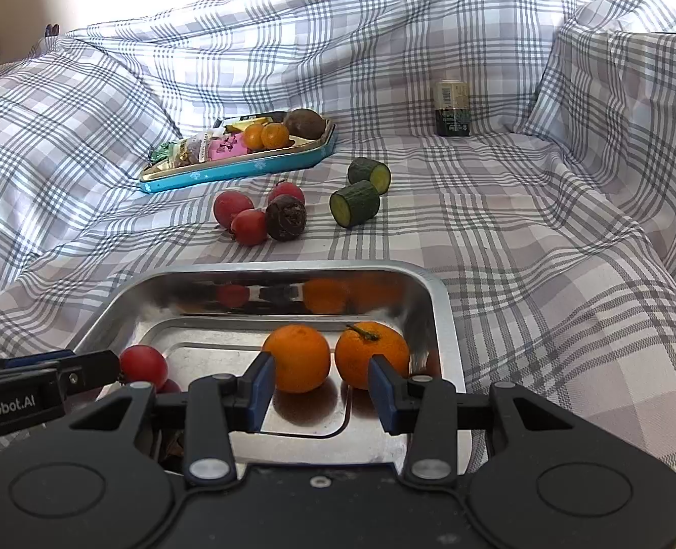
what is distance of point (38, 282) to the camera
310mm
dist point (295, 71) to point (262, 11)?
134mm
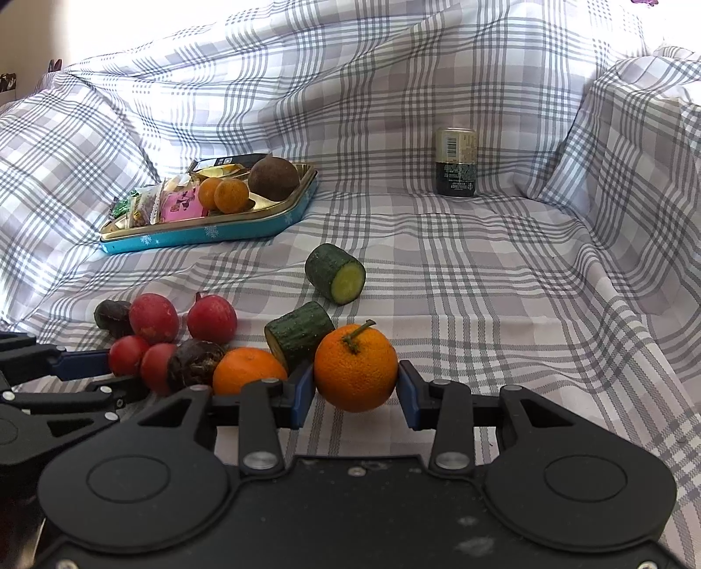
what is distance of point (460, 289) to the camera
243mm
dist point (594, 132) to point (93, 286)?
614mm
